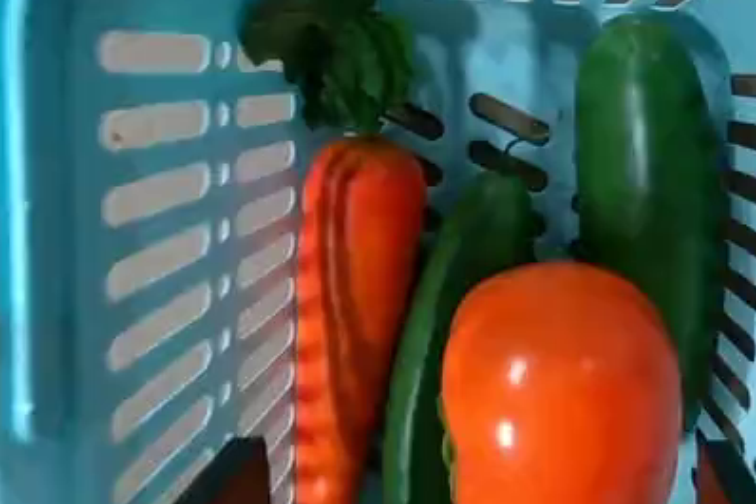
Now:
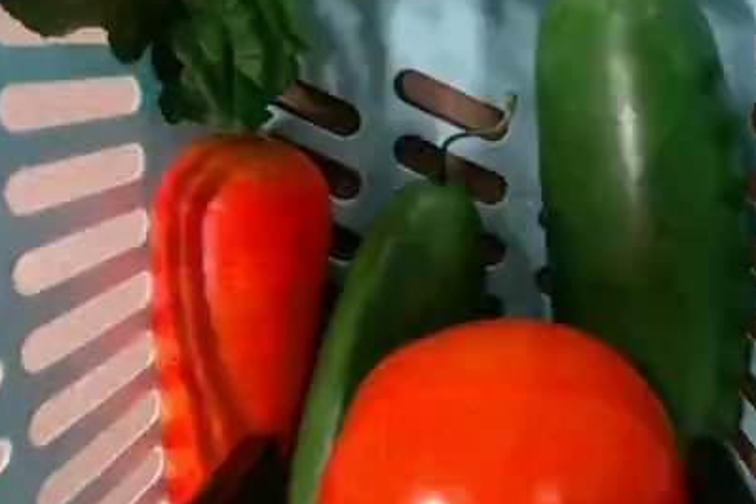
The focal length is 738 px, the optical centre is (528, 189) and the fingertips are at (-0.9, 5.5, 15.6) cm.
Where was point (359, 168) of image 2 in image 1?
[440, 163]
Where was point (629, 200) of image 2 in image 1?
[638, 184]
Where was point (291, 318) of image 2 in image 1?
[395, 268]
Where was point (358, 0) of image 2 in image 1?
[445, 42]
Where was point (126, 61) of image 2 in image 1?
[290, 83]
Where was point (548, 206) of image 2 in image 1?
[581, 189]
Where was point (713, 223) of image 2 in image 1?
[697, 203]
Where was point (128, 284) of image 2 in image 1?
[282, 240]
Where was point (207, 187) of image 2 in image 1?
[348, 171]
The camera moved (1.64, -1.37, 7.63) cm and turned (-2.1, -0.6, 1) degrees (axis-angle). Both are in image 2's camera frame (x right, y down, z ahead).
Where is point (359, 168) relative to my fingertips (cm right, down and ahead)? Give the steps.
In image 1: (440, 163)
Lens distortion: small
Corrected for the turn = (440, 163) rotated by (2.1, 0.6, -1) degrees = (447, 137)
Shift in x = 447 - 359 = 88 px
Pixels from centre = 447 - 528 = -81 px
Depth = (focal length * move right - pixels from centre * move ahead) / shift = (738 * 1.64 - (-81) * 7.63) / 88 = (1210.32 - (-618.03)) / 88 = 1828.35 / 88 = 20.8 cm
Right of the camera = (x - centre x) * depth / focal length = (359 - 528) * 20.8 / 738 = -4.8 cm
Down from the camera = (y - centre y) * depth / focal length = (168 - 189) * 20.8 / 738 = -0.6 cm
Offset = (right, down, depth) - fingertips = (-4.8, -0.6, 20.8) - (-0.9, 5.5, 15.6) = (-3.9, -6.1, 5.2) cm
Is that point where the fingertips would close? no
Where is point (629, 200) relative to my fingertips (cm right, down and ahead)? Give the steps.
In image 1: (638, 184)
Lens distortion: small
Corrected for the turn = (638, 184) rotated by (2.1, 0.6, -1) degrees = (646, 155)
Shift in y = 155 - 200 = -45 px
Pixels from centre = 155 - 189 = -34 px
Depth = (focal length * move down - pixels from centre * move ahead) / shift = (738 * (-1.37) - (-34) * 7.63) / (-45) = (-1011.06 - (-259.42)) / (-45) = -751.64 / (-45) = 16.7 cm
Right of the camera = (x - centre x) * depth / focal length = (629 - 528) * 16.7 / 738 = 2.3 cm
Down from the camera = (y - centre y) * depth / focal length = (200 - 189) * 16.7 / 738 = 0.2 cm
Offset = (right, down, depth) - fingertips = (2.3, 0.2, 16.7) - (-0.9, 5.5, 15.6) = (3.2, -5.3, 1.1) cm
Is that point where the fingertips would close? no
